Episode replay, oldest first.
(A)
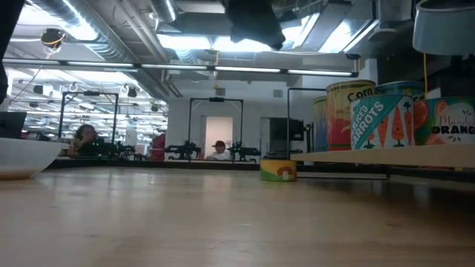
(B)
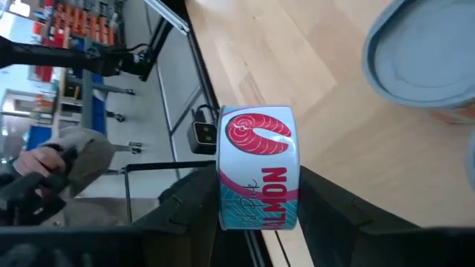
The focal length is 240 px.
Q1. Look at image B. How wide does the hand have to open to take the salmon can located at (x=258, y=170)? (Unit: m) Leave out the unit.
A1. 0.032

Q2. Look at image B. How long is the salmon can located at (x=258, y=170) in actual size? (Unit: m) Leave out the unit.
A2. 0.053

